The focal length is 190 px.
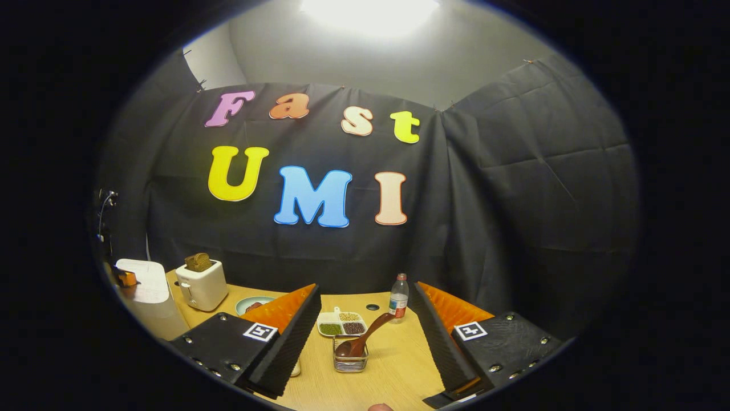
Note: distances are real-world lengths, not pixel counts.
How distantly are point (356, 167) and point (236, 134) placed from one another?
716 millimetres

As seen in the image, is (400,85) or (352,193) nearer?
(352,193)

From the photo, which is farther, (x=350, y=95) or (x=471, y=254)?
(x=350, y=95)

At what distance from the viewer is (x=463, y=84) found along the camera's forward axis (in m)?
1.463

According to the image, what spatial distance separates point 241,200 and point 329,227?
1.518 ft

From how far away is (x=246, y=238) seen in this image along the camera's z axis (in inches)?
28.33

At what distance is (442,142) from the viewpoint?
1069mm

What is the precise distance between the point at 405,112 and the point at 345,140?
530 millimetres

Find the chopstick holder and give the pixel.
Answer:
[350, 362]

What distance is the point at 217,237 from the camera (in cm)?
66.5

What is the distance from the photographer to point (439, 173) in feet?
3.313

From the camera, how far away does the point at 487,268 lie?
63.6cm

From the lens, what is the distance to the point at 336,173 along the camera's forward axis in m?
0.882

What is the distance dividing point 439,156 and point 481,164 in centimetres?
28.4

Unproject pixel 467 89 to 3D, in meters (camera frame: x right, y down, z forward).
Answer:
(1.178, -1.588, 1.456)

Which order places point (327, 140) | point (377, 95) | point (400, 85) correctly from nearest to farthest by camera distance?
point (327, 140)
point (377, 95)
point (400, 85)

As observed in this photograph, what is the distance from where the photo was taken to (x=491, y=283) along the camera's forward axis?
23.14 inches

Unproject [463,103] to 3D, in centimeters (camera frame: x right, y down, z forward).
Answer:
(73.1, -89.8, 101.8)
